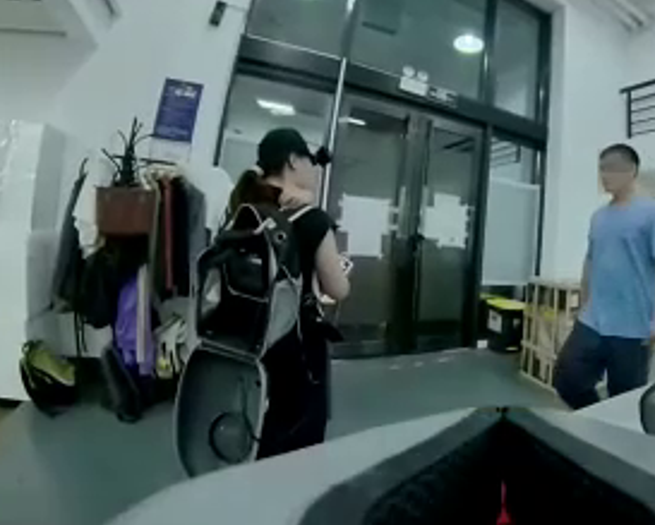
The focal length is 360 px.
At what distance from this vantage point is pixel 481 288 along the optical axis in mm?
3483

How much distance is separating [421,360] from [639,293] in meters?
2.218

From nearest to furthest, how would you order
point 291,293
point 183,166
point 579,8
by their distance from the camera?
point 291,293, point 183,166, point 579,8

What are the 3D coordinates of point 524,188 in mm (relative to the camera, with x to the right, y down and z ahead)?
(2089, -828, 3512)

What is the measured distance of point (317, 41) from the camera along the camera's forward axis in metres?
2.985

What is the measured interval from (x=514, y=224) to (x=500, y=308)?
97.1 centimetres

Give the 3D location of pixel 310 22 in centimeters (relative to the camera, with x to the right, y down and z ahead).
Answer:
(-29.3, -204.9, 296.3)

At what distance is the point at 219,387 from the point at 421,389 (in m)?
1.910

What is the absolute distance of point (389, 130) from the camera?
3.186 metres

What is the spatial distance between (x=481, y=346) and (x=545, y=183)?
1976 mm

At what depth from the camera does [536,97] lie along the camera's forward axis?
11.365 feet

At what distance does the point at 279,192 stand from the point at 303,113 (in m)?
2.142

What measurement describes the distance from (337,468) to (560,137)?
4.196 meters

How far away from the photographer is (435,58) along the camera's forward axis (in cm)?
318.9

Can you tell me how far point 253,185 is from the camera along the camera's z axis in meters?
1.173

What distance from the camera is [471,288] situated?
343.4 centimetres

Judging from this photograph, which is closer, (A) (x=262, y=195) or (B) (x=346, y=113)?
(A) (x=262, y=195)

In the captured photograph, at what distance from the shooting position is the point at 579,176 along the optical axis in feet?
10.718

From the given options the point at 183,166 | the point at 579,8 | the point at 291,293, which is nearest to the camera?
the point at 291,293

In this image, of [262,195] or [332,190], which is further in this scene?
[332,190]

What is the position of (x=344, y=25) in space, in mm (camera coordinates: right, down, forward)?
(-1, -2106, 3013)

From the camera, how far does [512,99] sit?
3408 millimetres

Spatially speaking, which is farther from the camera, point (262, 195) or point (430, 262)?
point (430, 262)
